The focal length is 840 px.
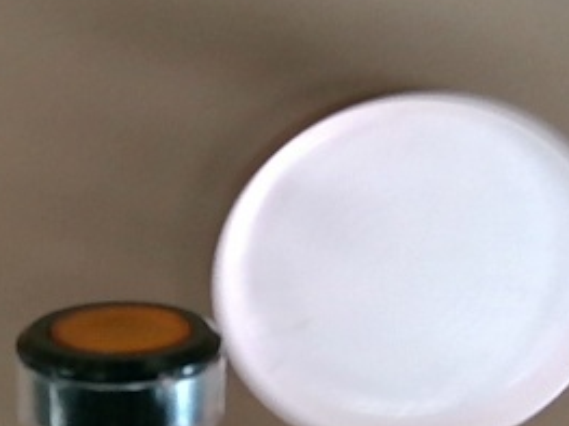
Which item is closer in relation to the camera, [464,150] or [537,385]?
[464,150]

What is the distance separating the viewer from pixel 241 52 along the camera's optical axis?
0.38 m

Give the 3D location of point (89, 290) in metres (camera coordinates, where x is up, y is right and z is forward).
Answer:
(-0.040, -0.101, 0.424)

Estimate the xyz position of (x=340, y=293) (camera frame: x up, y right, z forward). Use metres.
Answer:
(-0.039, 0.026, 0.417)

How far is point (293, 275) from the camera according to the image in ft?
1.36

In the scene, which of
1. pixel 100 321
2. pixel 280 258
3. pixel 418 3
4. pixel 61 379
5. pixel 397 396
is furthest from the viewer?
pixel 397 396

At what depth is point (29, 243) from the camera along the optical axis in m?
0.41

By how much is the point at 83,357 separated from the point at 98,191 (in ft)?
0.93

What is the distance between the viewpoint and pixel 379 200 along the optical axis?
40.0 centimetres

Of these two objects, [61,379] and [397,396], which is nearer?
[61,379]

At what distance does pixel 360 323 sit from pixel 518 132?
0.12 m

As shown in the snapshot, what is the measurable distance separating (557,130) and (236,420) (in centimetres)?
21.7

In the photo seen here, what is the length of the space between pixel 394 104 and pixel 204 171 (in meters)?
0.09

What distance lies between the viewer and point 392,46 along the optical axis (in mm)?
382

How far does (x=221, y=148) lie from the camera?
398mm

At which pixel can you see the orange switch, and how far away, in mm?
(120, 377), 128 mm

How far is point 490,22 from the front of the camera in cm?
37.8

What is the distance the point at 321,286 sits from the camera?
0.42m
